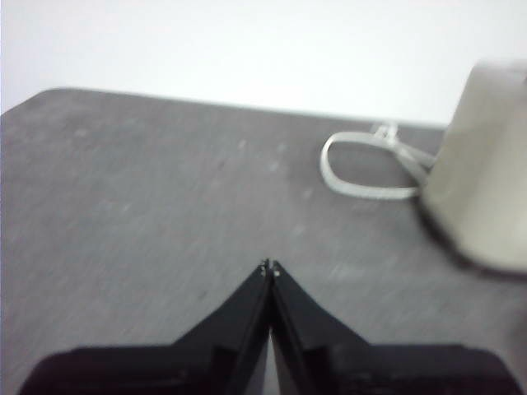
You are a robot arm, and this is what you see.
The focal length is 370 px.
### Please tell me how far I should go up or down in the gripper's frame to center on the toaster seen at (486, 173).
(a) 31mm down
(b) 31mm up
(a)

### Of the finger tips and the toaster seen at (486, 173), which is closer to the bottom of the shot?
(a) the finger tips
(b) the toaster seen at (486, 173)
(a)

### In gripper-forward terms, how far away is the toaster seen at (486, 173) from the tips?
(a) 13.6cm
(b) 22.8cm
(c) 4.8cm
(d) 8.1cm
(b)

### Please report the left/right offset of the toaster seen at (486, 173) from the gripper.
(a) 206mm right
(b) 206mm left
(a)

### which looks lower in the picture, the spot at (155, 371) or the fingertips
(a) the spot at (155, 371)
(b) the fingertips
(a)

